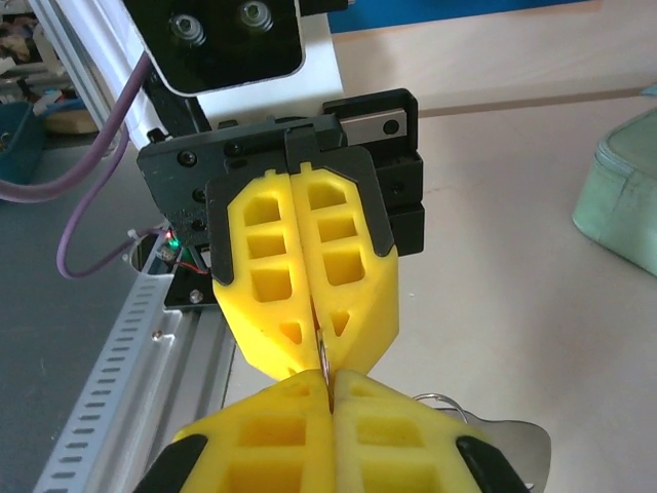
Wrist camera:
Robot, how far are your fingertips from the mint-green square box located at (622, 196)?

378 millimeters

